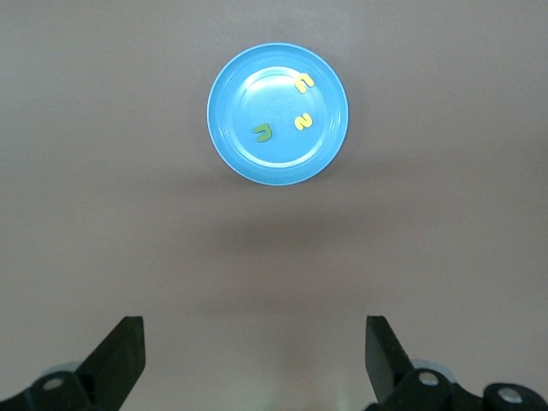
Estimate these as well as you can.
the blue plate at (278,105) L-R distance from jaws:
right: 0.7 centimetres
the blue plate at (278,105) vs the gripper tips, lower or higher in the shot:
higher
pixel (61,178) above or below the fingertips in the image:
above
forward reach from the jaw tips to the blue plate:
39.0 centimetres
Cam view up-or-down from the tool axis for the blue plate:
up
